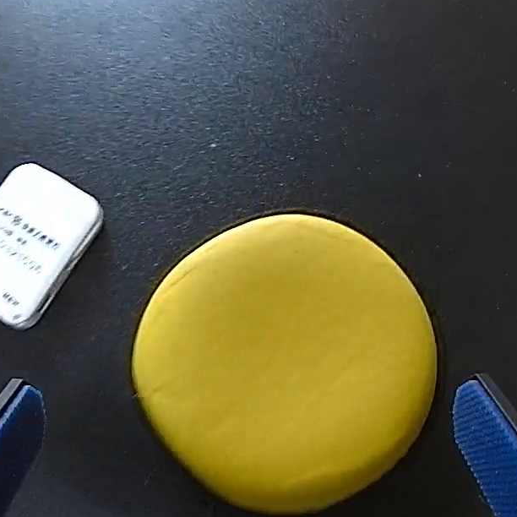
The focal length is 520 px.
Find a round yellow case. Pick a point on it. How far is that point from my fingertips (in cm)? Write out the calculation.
Where the fingertips would meet: pixel (249, 385), depth: about 12.9 cm
Round yellow case: pixel (285, 362), depth: about 11.4 cm
Forward = object depth - fingertip depth = 11.4 - 12.9 = -1.5 cm
Right of the fingertips: about 0.8 cm
Down from the fingertips: about -1.0 cm
Straight-line distance = sqrt(forward^2 + right^2 + down^2) = sqrt((-1.5)^2 + 0.8^2 + (-1.0)^2) = 2.0 cm
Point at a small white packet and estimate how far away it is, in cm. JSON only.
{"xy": [27, 257], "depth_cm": 15.0}
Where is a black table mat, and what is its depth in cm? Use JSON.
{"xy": [500, 100], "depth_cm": 16.9}
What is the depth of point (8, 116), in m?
0.183
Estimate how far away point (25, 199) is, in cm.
15.7
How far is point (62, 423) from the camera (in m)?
0.139
